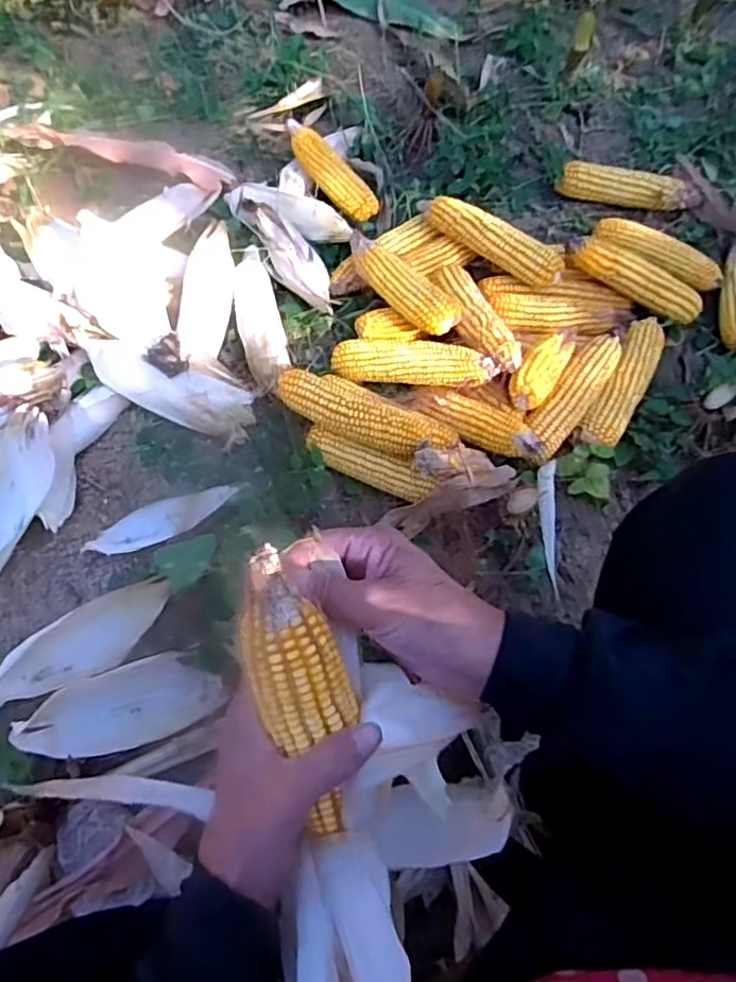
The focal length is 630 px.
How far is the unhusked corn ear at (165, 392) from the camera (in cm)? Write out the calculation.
Opposite edges: (87, 356), (255, 419)
Physical size ≈ 22.7 cm
Size in pixels = √((255 − 87)² + (419 − 356)²) = 179 px
Distance from the camera = focal length × physical size ÷ size in pixels = 630 × 22.7 ÷ 179 = 79.9 cm
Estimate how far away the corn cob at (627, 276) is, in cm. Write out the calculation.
Opposite edges: (572, 246), (699, 315)
Physical size ≈ 19.4 cm
Size in pixels = √((699 − 572)² + (315 − 246)²) = 145 px
Distance from the camera = focal length × physical size ÷ size in pixels = 630 × 19.4 ÷ 145 = 84.3 cm
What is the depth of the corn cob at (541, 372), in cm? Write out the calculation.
Opposite edges: (565, 332), (517, 409)
Physical size ≈ 11.1 cm
Size in pixels = √((565 − 517)² + (409 − 332)²) = 91 px
Distance from the camera = focal length × physical size ÷ size in pixels = 630 × 11.1 ÷ 91 = 76.8 cm
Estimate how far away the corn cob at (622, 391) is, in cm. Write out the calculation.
Opposite edges: (657, 321), (594, 447)
Physical size ≈ 17.8 cm
Size in pixels = √((657 − 594)² + (447 − 321)²) = 141 px
Distance from the camera = focal length × physical size ÷ size in pixels = 630 × 17.8 ÷ 141 = 79.5 cm
